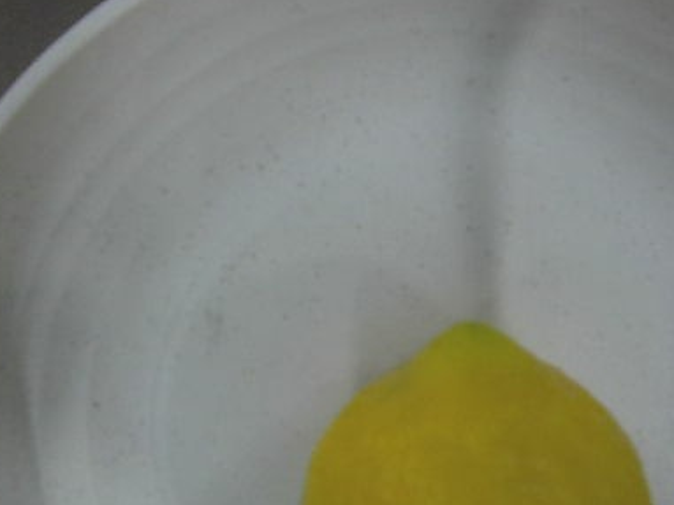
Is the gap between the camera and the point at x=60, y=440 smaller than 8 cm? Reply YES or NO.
NO
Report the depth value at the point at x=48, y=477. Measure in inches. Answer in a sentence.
The depth of the point at x=48, y=477 is 6.5 in.
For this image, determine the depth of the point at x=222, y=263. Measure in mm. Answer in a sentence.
The camera is separated from the point at x=222, y=263 by 158 mm.
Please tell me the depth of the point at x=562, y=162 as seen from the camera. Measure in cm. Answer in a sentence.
The camera is separated from the point at x=562, y=162 by 15.2 cm.
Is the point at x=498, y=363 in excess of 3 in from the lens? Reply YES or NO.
YES
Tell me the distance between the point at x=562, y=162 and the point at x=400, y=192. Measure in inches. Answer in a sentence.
A string stretched from the point at x=562, y=162 to the point at x=400, y=192 would measure 1.2 in.
